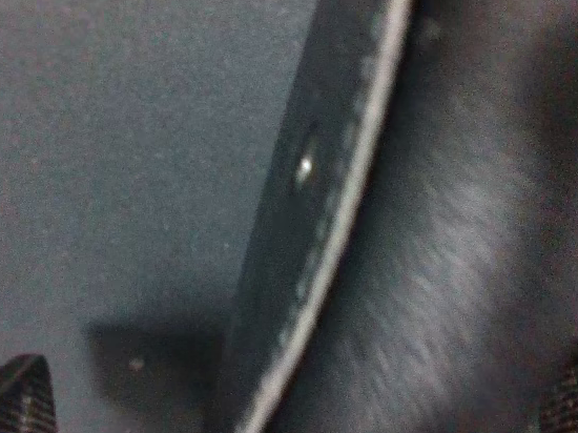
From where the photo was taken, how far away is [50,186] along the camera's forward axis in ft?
0.431

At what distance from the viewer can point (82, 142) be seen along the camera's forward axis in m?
0.128

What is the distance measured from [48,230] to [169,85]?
0.134ft

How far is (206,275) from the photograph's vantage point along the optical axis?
0.468ft

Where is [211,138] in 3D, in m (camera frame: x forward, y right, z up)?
(0.130, -0.016, 0.016)

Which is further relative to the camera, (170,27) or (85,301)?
(85,301)

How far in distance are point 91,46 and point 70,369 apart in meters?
0.075

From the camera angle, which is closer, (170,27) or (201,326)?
(170,27)

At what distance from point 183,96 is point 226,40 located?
0.014 metres

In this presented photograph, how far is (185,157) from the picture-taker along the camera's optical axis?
131mm

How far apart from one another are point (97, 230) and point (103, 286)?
1.4 cm

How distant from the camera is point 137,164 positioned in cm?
13.1

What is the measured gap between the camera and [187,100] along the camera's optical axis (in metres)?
0.126

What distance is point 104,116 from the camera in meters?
0.126

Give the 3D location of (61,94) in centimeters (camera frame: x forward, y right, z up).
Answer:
(12.4, -4.4, 2.4)

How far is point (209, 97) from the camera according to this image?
4.98 inches

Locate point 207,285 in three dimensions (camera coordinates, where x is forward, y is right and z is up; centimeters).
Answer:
(14.4, -1.8, -1.6)

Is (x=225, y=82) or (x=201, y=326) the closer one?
(x=225, y=82)

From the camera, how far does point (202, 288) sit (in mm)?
144

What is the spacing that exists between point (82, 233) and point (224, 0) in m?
0.057
